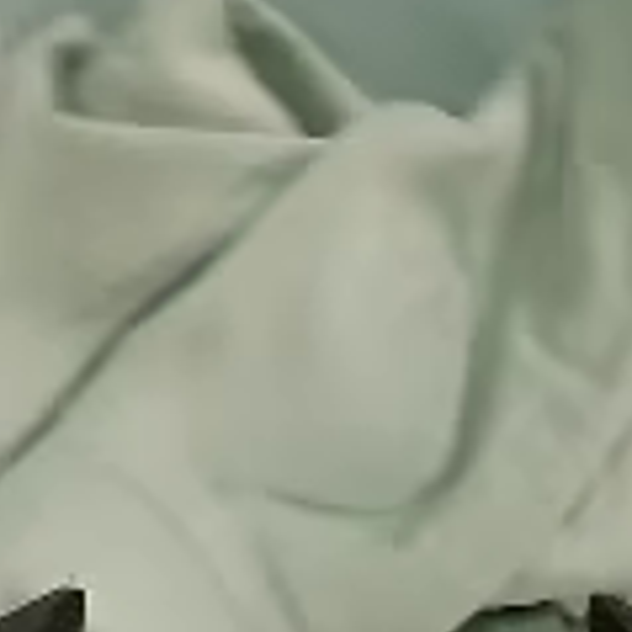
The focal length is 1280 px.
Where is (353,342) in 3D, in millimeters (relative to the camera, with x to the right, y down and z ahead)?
(8, 6, 287)

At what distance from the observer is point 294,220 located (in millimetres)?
280

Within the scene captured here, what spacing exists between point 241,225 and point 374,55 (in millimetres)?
48

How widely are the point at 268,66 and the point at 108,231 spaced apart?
0.159 feet

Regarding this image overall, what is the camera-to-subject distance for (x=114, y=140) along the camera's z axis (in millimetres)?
258

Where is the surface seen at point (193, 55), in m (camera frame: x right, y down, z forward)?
(-0.024, -0.052, 0.263)

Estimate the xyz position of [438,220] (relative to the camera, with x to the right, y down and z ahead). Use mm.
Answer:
(28, -22, 298)

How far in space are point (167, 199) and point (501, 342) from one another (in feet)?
0.31

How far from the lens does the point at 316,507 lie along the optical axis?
0.964 feet

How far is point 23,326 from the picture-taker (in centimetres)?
25.6

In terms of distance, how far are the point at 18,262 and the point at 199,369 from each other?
46 mm

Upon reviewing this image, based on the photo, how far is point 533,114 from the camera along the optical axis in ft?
1.01

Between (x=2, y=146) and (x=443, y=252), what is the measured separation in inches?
4.16

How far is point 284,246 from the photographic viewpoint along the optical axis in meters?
0.28

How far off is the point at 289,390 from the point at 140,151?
0.06 m

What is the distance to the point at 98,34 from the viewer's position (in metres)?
0.25

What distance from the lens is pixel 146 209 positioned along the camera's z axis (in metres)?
0.26

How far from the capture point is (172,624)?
0.27m
